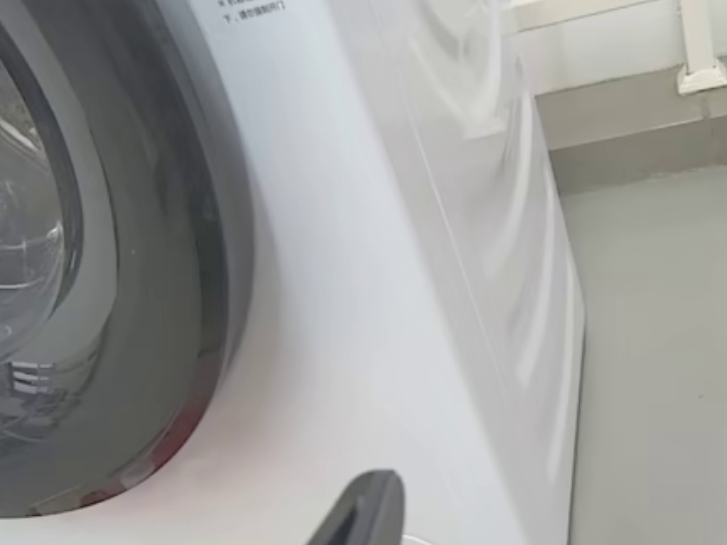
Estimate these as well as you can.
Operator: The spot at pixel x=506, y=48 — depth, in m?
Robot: Maybe 0.767 metres.
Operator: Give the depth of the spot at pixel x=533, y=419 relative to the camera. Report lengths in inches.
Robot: I'd say 24.7 inches.
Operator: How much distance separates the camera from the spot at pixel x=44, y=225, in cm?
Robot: 55.1 centimetres from the camera.
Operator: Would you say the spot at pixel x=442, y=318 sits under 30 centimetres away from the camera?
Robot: No
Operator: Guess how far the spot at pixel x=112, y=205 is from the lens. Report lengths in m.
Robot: Approximately 0.459 metres.
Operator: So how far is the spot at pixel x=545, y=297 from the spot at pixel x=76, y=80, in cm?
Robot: 43.7 centimetres or so.
